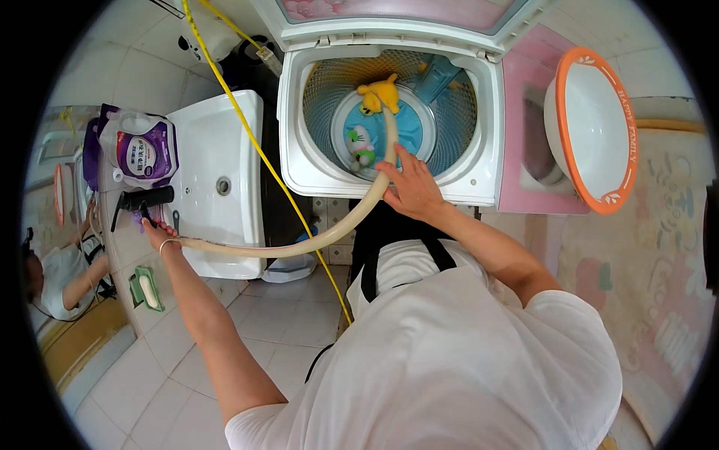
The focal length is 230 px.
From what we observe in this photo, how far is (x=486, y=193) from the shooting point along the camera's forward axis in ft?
1.44

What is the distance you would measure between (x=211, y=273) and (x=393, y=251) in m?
0.51

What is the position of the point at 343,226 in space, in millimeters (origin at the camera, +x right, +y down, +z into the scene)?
(-52, -18, 415)

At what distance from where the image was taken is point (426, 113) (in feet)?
2.75

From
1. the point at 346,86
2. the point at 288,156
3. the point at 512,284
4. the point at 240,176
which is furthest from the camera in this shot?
the point at 346,86

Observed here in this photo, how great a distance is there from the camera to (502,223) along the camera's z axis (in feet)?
4.33

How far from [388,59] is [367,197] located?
527 millimetres

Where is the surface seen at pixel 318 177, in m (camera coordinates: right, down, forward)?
(-0.108, -0.118, 0.441)

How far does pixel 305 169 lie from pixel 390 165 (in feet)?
0.56

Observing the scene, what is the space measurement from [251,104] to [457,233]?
1.757ft

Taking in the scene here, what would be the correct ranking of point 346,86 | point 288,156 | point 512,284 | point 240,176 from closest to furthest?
point 512,284
point 288,156
point 240,176
point 346,86

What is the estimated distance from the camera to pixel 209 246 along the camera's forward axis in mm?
464

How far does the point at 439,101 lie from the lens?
2.286ft

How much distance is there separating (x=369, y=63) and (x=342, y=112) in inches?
11.01

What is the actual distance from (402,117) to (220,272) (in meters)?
0.84

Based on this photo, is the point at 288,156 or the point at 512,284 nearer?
the point at 512,284

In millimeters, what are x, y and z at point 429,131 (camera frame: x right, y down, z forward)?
(237, -439, 871)

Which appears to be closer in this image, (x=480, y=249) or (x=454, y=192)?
(x=480, y=249)

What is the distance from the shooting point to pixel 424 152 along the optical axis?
2.960 ft

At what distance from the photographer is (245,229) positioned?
19.91 inches

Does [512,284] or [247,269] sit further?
[247,269]

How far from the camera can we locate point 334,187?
0.45m

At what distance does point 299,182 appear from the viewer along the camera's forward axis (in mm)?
429
